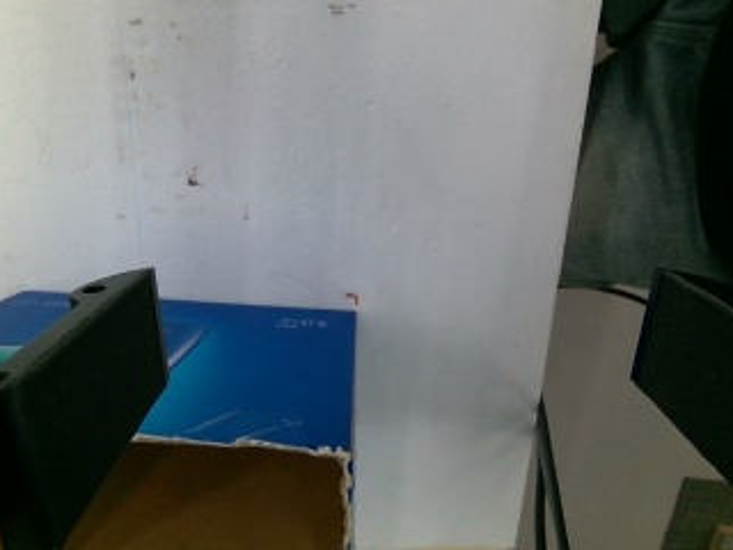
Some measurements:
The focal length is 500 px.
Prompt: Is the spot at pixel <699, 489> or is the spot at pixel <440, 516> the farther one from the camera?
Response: Between the spot at pixel <699, 489> and the spot at pixel <440, 516>, the more distant from the lens is the spot at pixel <699, 489>.

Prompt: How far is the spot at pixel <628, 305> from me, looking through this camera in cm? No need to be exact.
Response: Measured from the camera, the spot at pixel <628, 305> is 100 centimeters away.

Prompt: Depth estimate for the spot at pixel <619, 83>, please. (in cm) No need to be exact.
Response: Looking through the camera, the spot at pixel <619, 83> is about 42 centimeters away.

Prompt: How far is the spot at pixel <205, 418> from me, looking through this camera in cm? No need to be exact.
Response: The estimated depth of the spot at pixel <205, 418> from the camera is 22 centimeters.

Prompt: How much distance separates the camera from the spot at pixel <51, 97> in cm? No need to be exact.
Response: Along the camera's viewing axis, the spot at pixel <51, 97> is 32 centimeters out.

